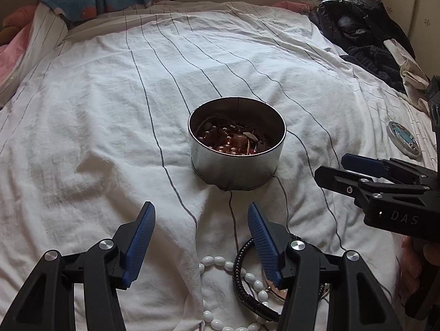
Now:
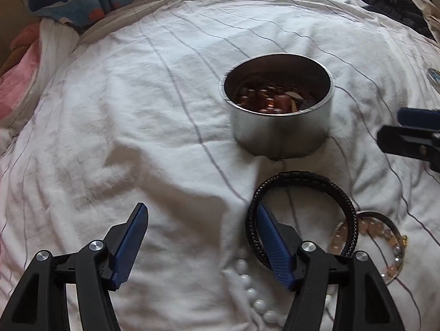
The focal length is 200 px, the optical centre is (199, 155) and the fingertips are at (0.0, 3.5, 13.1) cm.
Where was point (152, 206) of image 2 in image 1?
[115, 214]
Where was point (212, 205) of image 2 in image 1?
[169, 221]
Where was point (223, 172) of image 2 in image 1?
[179, 194]
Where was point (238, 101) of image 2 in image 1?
[200, 135]
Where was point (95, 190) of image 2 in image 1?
[66, 192]
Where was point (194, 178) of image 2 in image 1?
[155, 195]
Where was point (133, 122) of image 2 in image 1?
[108, 136]
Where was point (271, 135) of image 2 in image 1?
[223, 169]
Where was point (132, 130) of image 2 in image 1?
[106, 144]
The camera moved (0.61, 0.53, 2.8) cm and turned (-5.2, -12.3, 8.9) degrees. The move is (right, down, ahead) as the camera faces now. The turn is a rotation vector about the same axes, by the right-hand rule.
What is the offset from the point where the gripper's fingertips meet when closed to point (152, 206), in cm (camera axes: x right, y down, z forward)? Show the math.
In image 1: (115, 214)
Lens distortion: too large to triangulate
Depth ≈ 13.8 cm
Right of the camera ≈ -3.4 cm
Down from the camera ≈ 3.6 cm
From the fingertips = (right, down, depth) - fingertips = (-3.4, 3.6, 13.8) - (0.0, 3.5, 13.1) = (-3.4, 0.1, 0.7) cm
Between the fingers? maybe
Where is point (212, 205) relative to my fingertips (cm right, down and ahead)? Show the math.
In image 1: (169, 221)
Lens distortion: small
With the camera's turn undone = (169, 221) rotated by (5.2, 12.3, -8.9) degrees = (221, 202)
Shift in x = 221 - 212 = 9 px, too small to triangulate
Depth ≈ 12.3 cm
Right of the camera = (x - centre x) × depth / focal length = (212 - 199) × 12.3 / 200 = 0.8 cm
Down from the camera = (y - centre y) × depth / focal length = (205 - 155) × 12.3 / 200 = 3.1 cm
From the fingertips = (right, down, depth) - fingertips = (0.8, 3.1, 12.3) - (0.0, 3.5, 13.1) = (0.8, -0.4, -0.8) cm
Between the fingers? yes
